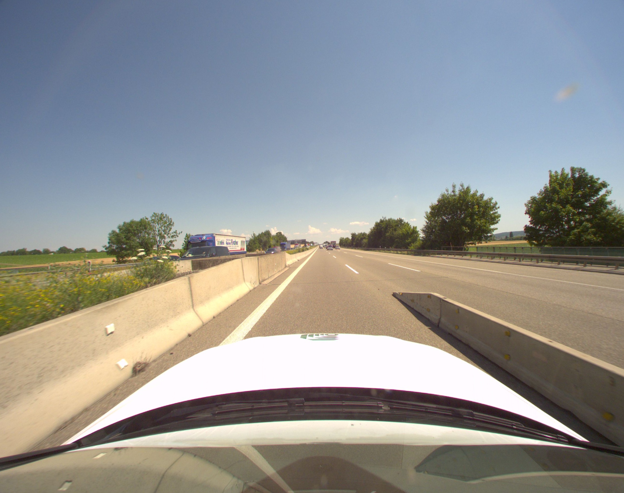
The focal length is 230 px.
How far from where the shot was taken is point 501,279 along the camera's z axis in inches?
393

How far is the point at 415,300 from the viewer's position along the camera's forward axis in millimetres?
5505

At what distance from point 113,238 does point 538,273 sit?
43.9m

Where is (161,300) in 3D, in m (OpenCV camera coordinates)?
(-2.44, 0.86, 3.68)

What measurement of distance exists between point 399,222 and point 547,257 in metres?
40.7

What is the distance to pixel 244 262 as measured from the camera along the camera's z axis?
8.26 m

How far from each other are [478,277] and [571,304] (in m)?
5.15

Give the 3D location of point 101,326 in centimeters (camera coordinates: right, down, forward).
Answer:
(-243, 91, 264)

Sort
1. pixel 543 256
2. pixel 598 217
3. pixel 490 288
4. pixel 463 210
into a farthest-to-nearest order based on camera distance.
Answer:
1. pixel 463 210
2. pixel 598 217
3. pixel 543 256
4. pixel 490 288

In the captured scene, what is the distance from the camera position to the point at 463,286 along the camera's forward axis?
8.39 meters

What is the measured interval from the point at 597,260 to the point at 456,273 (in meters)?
6.80

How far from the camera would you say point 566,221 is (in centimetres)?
2221

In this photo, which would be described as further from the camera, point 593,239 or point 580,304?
point 593,239

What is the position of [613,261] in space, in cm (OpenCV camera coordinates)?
(1403, 74, 1102)

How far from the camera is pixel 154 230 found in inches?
1506

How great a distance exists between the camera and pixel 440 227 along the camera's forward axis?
3365 centimetres

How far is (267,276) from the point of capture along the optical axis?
1100 centimetres

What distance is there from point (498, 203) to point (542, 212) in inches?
225

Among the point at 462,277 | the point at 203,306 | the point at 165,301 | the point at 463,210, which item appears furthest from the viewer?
the point at 463,210

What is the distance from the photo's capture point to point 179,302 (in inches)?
164

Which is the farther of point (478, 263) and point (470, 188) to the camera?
point (470, 188)

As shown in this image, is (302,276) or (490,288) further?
(302,276)

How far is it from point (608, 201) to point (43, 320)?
3495 cm
